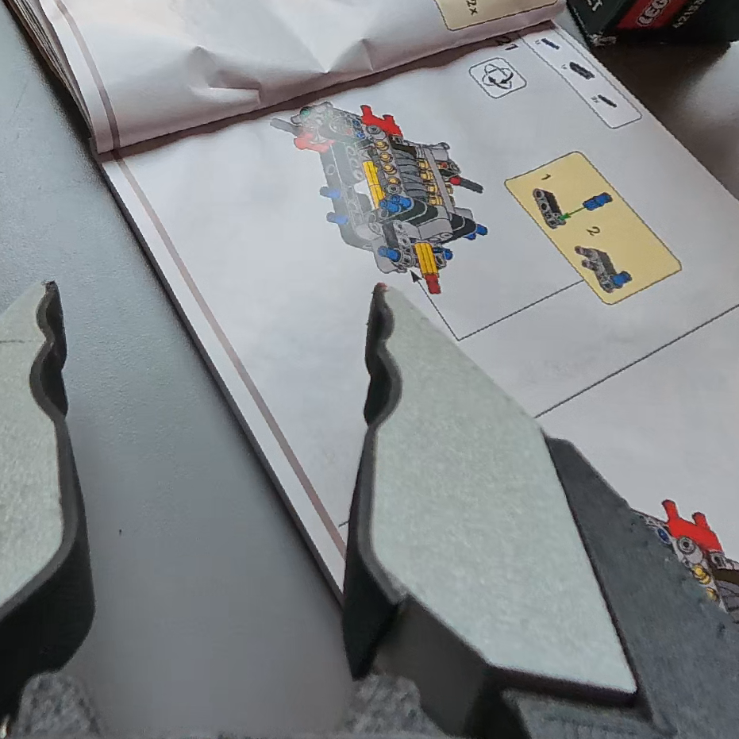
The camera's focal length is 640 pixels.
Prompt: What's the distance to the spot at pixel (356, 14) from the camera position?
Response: 9.0 inches.

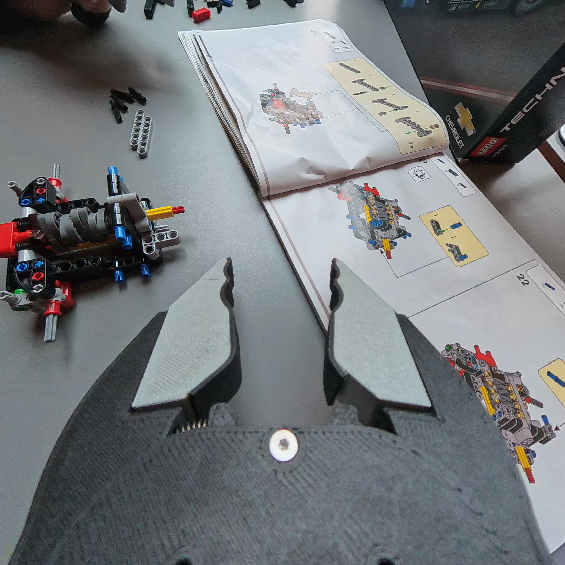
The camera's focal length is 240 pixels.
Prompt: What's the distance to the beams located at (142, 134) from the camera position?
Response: 8.3 inches.

